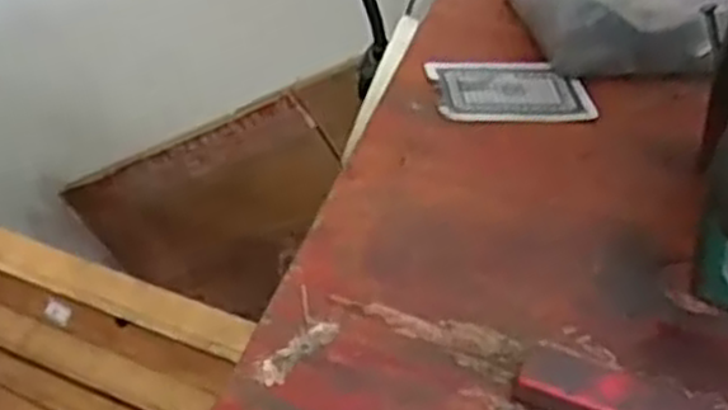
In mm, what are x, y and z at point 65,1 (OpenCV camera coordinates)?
(-275, -186, 868)

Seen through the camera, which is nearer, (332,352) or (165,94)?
(332,352)

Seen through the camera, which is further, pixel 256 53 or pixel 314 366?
pixel 256 53

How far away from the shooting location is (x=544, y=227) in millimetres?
428

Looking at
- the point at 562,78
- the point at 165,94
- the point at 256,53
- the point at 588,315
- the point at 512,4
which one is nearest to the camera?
the point at 588,315

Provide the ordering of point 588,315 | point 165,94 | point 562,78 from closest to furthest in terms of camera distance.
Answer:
point 588,315 → point 562,78 → point 165,94

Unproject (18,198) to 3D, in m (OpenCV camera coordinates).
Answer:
(-0.385, -0.006, 1.035)

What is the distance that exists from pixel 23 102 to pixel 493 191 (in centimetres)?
66.1

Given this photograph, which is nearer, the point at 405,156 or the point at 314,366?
the point at 314,366

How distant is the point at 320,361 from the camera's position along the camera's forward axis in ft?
1.153

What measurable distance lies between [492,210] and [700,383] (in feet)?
0.408

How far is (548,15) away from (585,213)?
141 millimetres

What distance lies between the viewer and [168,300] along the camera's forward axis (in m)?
0.607

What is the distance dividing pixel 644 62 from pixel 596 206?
0.126 metres

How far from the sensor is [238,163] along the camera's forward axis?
2.885 ft

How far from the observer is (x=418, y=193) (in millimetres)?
437

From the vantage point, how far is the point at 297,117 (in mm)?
831

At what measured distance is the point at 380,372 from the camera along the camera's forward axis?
34.9 centimetres

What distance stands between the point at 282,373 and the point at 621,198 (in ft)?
0.660

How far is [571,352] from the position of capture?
360 millimetres

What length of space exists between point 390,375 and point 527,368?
52 millimetres

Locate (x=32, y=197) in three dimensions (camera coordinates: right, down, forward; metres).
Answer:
(-0.366, -0.007, 1.023)

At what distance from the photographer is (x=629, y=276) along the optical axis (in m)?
0.406
